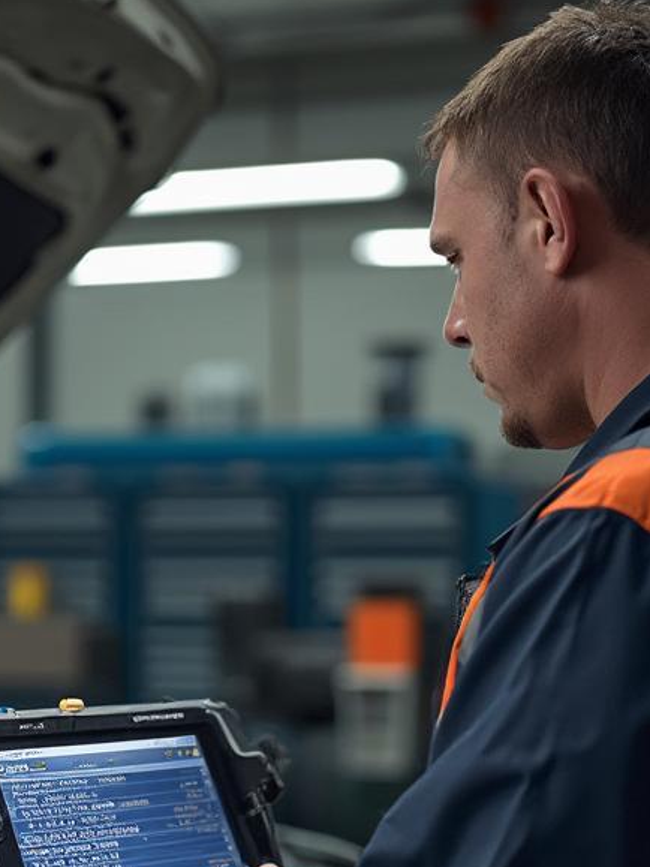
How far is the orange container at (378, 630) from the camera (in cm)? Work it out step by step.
Edge pixels: (385, 593), (385, 677)
Physical span ≈ 27.2 cm
Span in pixels = 677 - 593 = 84 px
Focal length ≈ 1880 px
Distance from the camera = focal length · physical span / span in pixels = 1880 · 27.2 / 84 = 608.8 cm
